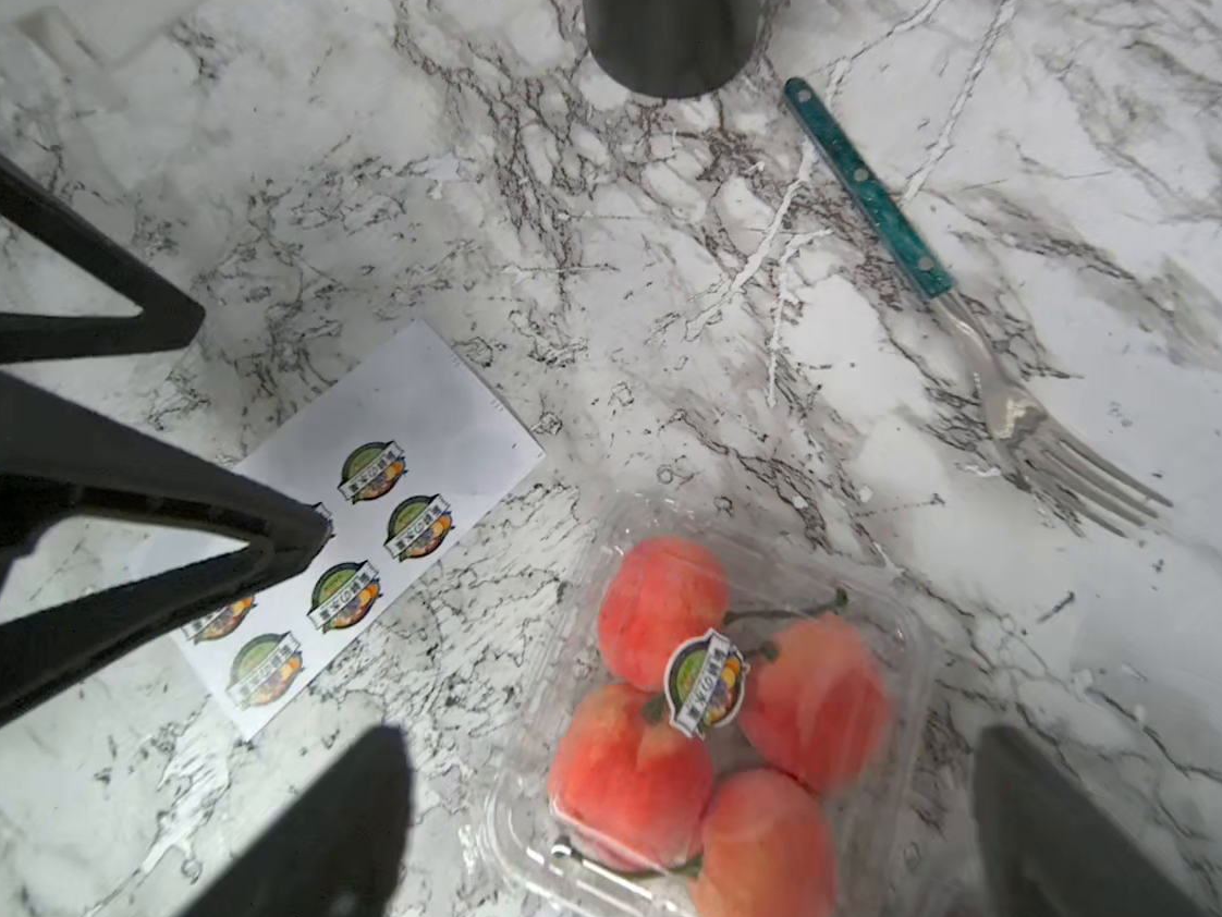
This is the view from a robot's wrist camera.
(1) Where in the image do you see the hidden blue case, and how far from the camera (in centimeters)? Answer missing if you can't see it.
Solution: missing
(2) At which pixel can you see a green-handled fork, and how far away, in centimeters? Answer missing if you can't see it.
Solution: (919, 268), 29.2cm
